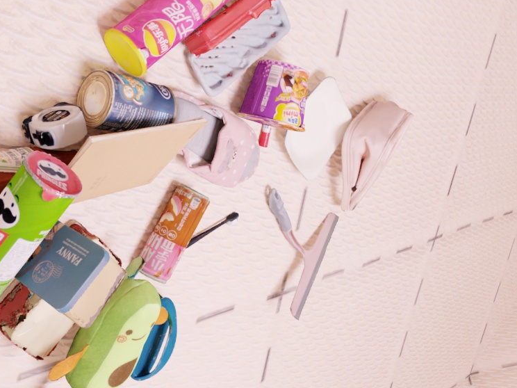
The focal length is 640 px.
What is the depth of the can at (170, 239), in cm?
97.7
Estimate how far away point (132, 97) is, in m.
0.787
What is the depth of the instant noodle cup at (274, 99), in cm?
102.0
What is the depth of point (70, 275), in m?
0.733
